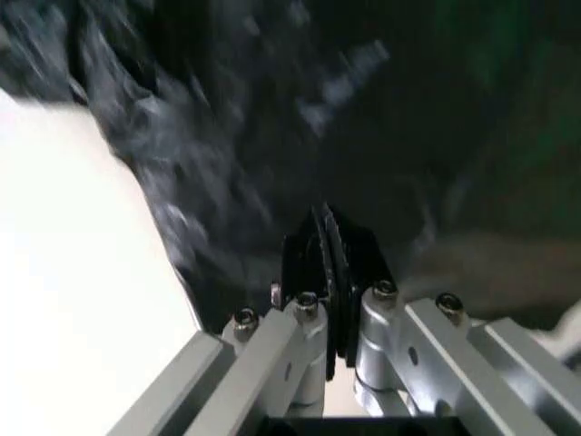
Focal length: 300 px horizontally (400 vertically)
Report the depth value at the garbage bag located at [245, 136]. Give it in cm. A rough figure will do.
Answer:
15
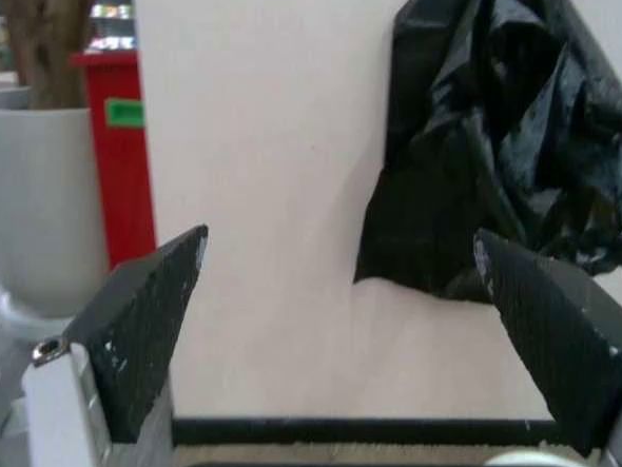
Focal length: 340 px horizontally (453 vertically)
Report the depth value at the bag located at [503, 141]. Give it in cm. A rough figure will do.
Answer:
41
